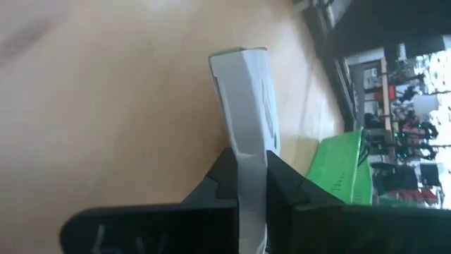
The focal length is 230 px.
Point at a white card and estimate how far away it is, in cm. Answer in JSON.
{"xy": [246, 99], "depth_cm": 7.8}
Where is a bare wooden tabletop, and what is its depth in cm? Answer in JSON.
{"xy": [106, 106], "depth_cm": 10.1}
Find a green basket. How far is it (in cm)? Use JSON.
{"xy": [343, 168], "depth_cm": 26.8}
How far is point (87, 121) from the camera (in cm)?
9.5
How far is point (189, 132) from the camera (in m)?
0.140
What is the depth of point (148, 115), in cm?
11.8
